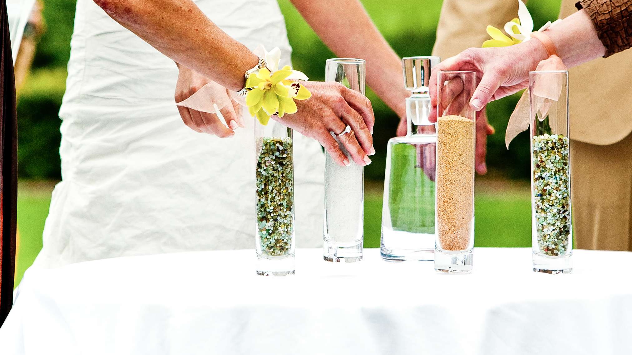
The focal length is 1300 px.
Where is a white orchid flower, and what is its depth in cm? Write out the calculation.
Location: (514, 29)
Edge pixels: (482, 46), (557, 19)
Size in pixels = sqrt((557 - 482)**2 + (46 - 19)**2) = 80 px
Real size ~ 10.6 cm
Depth = focal length * real size / size in pixels = 1300 * 10.6 / 80 = 172.2 cm
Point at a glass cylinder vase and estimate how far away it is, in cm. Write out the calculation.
Location: (551, 172)
Edge pixels: (548, 72), (552, 272)
Size in pixels = sqrt((552 - 548)**2 + (272 - 72)**2) = 200 px
Real size ~ 23.7 cm
Depth = focal length * real size / size in pixels = 1300 * 23.7 / 200 = 154.1 cm
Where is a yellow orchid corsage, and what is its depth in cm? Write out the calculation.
Location: (274, 87)
Edge pixels: (266, 124), (276, 47)
Size in pixels = sqrt((276 - 266)**2 + (124 - 47)**2) = 78 px
Real size ~ 9.2 cm
Depth = focal length * real size / size in pixels = 1300 * 9.2 / 78 = 153.3 cm
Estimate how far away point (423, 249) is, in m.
1.663
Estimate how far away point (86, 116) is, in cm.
239.0
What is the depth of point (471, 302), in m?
1.366
